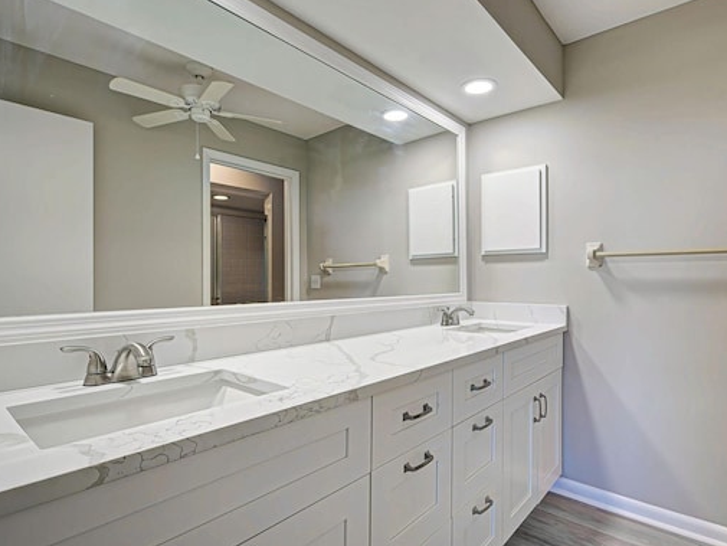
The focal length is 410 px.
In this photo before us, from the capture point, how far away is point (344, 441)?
3.17 ft

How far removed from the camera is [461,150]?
249cm

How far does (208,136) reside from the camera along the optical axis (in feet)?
4.63

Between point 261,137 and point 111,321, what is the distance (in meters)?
0.82

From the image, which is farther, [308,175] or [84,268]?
[308,175]

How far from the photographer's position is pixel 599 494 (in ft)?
6.63

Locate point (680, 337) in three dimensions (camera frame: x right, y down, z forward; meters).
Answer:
(1.44, 0.29, 1.79)

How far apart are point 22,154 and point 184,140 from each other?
426 millimetres

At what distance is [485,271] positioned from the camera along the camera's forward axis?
2460mm

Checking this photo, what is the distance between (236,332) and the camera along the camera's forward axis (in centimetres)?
143

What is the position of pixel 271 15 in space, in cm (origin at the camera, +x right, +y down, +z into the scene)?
(-33, -92, 148)

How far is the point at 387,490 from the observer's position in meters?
1.08

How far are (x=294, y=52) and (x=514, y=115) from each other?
1.35m

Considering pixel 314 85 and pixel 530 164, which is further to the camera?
pixel 530 164

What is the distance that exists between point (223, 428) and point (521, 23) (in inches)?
74.9

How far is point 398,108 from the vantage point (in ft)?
6.97

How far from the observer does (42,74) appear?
1087 millimetres

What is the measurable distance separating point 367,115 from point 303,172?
537 mm

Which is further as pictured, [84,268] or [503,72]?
[503,72]

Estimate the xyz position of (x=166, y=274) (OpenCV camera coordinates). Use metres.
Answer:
(-0.60, 0.00, 1.30)

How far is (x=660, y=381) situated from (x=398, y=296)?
4.24 feet

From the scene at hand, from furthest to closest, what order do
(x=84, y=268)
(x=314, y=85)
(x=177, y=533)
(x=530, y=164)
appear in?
(x=530, y=164) → (x=314, y=85) → (x=84, y=268) → (x=177, y=533)

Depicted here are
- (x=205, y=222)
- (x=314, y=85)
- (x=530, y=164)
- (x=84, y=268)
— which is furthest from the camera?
(x=530, y=164)
